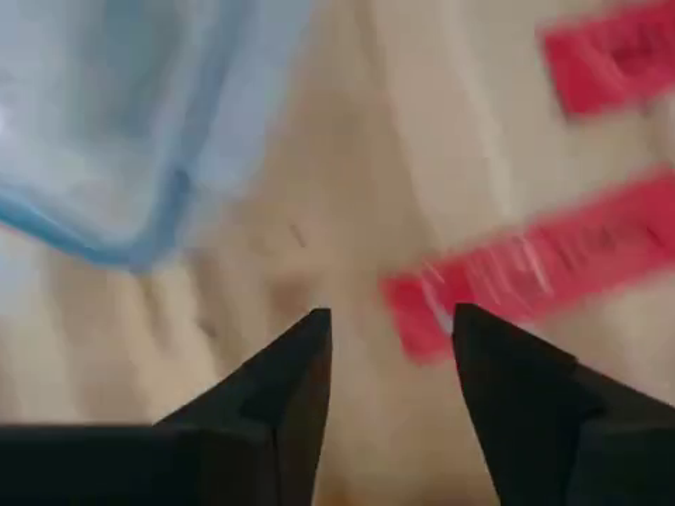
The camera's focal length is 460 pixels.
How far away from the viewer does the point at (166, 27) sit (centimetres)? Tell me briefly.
The point at (166, 27) is at a depth of 24.4cm.
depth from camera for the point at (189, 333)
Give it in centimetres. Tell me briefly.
The camera sees the point at (189, 333) at a depth of 25.3cm.
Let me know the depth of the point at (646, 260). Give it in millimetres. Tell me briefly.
The point at (646, 260) appears at a camera distance of 204mm.
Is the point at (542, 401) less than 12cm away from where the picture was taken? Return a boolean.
true
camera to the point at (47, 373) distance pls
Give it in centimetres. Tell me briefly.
Looking through the camera, the point at (47, 373) is about 27.1cm away.
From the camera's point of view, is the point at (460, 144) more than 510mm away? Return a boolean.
false
